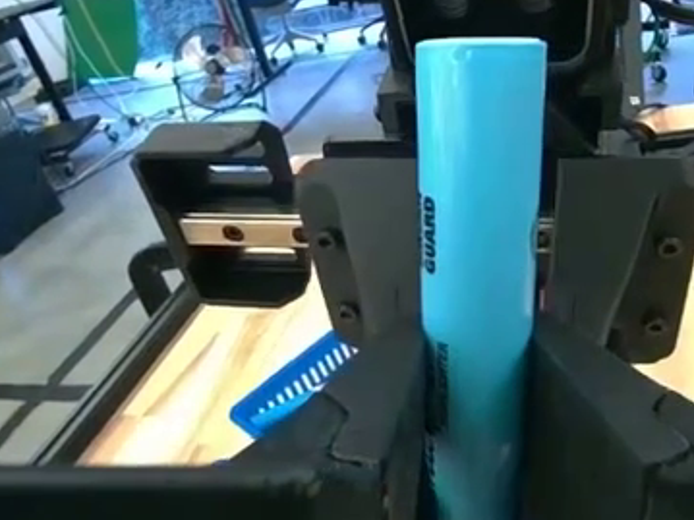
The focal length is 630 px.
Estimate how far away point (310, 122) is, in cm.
363.4
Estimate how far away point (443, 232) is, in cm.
8.7
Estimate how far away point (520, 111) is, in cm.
8.2
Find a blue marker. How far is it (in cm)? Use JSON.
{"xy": [478, 288], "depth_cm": 8.8}
